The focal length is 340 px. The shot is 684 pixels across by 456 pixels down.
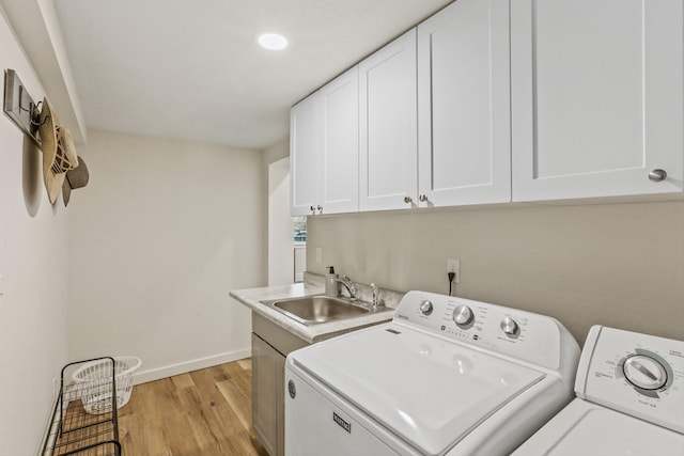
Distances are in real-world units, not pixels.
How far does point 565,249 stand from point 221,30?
1.68 m

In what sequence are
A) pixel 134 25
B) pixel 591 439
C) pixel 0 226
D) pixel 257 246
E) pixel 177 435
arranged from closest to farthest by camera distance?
pixel 591 439
pixel 0 226
pixel 134 25
pixel 177 435
pixel 257 246

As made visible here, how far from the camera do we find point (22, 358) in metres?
1.46

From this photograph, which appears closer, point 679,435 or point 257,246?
point 679,435

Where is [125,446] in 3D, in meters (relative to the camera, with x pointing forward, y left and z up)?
(2.17, 1.38, -1.40)

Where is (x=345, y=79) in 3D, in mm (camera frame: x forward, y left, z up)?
(1870, -21, 819)

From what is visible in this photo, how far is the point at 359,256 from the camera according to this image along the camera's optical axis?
2.25 metres

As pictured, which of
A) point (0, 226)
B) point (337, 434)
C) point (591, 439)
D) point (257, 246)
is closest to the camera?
point (591, 439)

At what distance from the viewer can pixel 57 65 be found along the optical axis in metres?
1.52

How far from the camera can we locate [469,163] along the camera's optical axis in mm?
1242

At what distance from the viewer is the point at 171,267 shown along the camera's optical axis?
323cm

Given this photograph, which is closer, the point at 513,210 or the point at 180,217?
the point at 513,210

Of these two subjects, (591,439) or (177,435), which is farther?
(177,435)

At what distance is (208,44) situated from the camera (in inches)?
63.4

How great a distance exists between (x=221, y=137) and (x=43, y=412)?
7.71 ft

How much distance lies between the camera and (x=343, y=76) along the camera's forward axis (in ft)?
6.21

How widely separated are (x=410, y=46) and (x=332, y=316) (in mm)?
1578

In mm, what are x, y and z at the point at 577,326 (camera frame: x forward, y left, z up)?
(1212, -842, -351)

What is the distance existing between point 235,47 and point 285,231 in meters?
2.28

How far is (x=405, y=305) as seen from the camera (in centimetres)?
150

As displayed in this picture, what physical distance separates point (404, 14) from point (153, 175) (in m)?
2.67

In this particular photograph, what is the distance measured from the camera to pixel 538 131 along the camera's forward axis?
3.43 ft

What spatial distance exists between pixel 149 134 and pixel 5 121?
1954 mm
